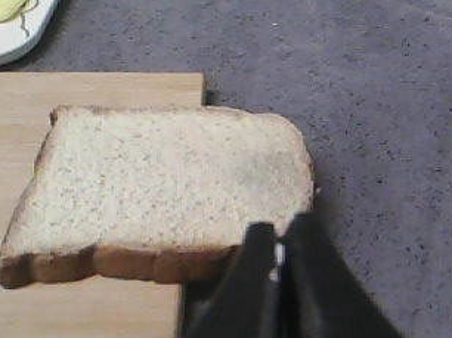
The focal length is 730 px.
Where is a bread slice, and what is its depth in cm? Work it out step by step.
Location: (149, 194)
Edges: (21, 197), (312, 197)
Apparent span = 312 − 21 = 291 px
True span ≈ 13.4 cm
Depth = focal length × true span ÷ apparent span = 730 × 13.4 ÷ 291 = 33.6 cm
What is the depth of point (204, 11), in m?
0.559
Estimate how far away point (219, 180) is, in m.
0.349
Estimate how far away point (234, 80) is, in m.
0.480
